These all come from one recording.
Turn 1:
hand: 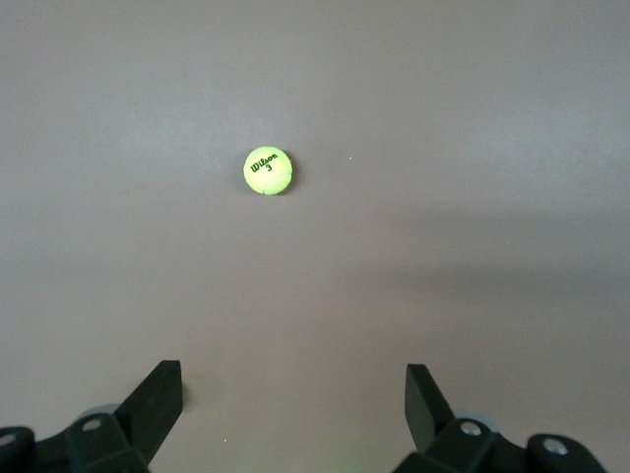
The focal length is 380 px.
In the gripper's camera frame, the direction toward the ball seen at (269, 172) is up.
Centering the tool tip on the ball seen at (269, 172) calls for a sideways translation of 5.8 cm left.
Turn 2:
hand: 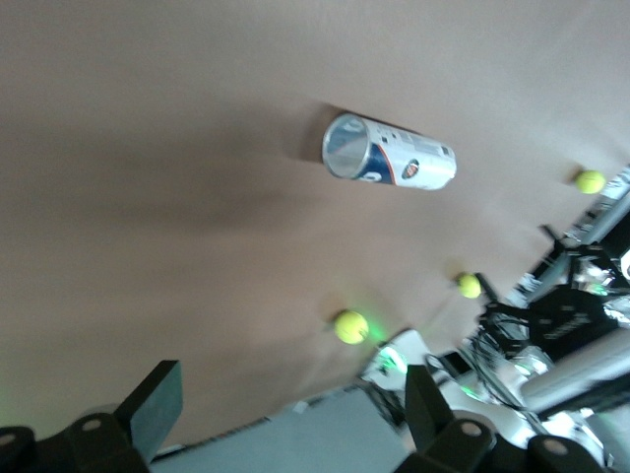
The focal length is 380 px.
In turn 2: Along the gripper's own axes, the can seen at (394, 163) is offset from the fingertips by 10.3 cm right, 13.0 cm up and 31.8 cm forward.
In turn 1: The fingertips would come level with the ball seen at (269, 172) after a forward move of 37.7 cm.
